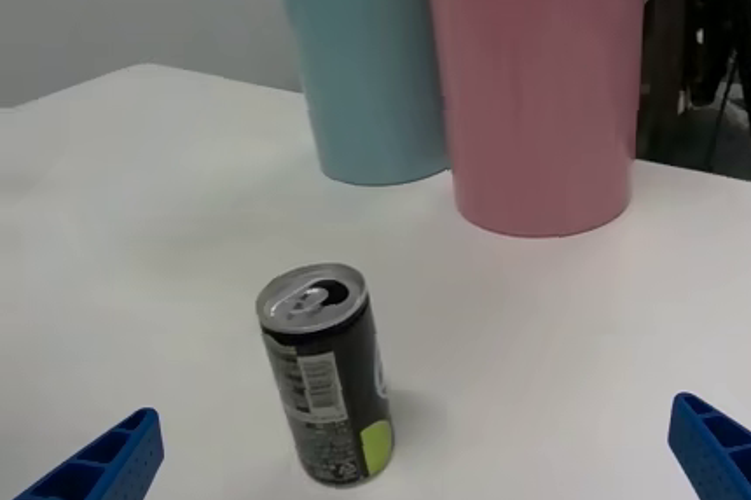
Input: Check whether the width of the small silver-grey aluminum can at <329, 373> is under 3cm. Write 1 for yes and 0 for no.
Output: 0
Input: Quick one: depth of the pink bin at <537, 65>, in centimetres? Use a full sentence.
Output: Measured from the camera, the pink bin at <537, 65> is 46.1cm away.
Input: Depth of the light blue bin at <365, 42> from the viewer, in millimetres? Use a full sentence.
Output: From the lens, the light blue bin at <365, 42> is about 570mm away.
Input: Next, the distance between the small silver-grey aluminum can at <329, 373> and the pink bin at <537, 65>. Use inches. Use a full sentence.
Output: The distance separating the small silver-grey aluminum can at <329, 373> and the pink bin at <537, 65> is roughly 10.2in.
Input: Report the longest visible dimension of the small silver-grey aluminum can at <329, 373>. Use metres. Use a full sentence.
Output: A ruler laid along the small silver-grey aluminum can at <329, 373> would read about 0.115m.
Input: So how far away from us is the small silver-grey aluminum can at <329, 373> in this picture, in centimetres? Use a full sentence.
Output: The camera sees the small silver-grey aluminum can at <329, 373> at a depth of 31.1cm.
